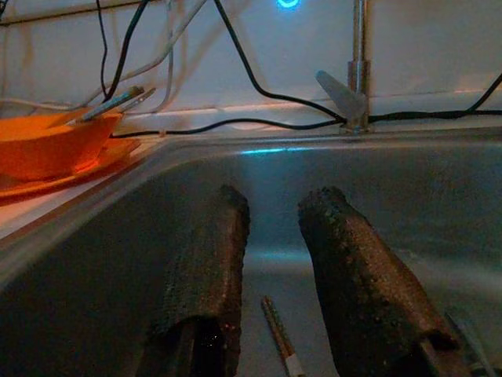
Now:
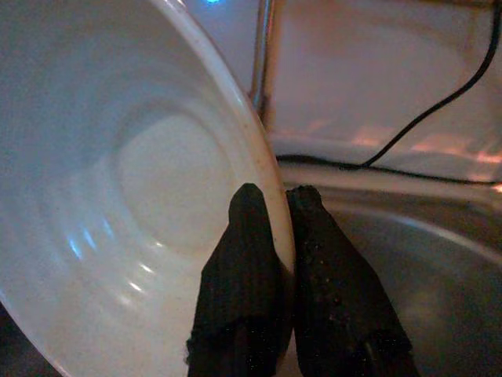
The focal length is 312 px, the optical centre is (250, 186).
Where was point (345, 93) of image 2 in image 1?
[441, 48]
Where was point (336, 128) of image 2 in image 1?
[434, 82]
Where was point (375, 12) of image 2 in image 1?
out of view
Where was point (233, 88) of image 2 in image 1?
moved
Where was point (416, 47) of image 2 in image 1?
out of view
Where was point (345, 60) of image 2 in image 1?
[438, 17]
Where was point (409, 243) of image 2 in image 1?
out of view
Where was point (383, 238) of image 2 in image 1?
[496, 167]
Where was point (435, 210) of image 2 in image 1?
out of view
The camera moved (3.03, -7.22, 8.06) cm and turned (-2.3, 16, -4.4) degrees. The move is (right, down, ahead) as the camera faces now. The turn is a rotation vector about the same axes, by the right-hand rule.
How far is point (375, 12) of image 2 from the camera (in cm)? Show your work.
Same point in image 1: out of view, so can't triangulate
Estimated depth: about 32.4 cm
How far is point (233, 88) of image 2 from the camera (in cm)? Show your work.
Same point in image 1: it moved, so can't triangulate
Estimated depth: about 6.1 cm
